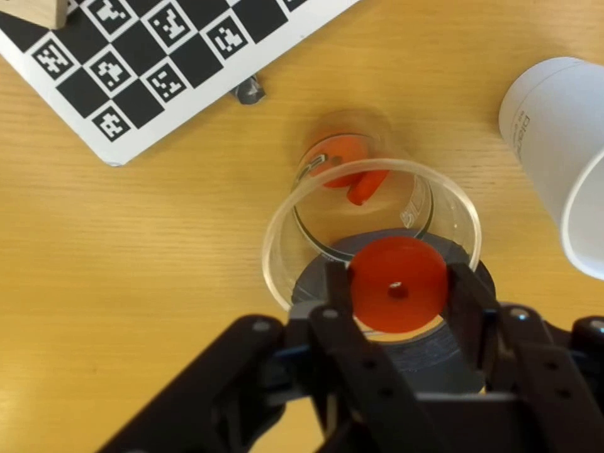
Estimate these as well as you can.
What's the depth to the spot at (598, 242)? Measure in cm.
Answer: It's roughly 22.1 cm from the lens.
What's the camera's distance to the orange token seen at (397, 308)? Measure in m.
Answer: 0.164 m from the camera.
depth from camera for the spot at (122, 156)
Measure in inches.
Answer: It's 10.4 in away.
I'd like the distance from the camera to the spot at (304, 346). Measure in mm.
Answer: Looks like 119 mm.
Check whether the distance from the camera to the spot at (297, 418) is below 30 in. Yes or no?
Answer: Yes.
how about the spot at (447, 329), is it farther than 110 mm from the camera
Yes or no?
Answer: Yes.
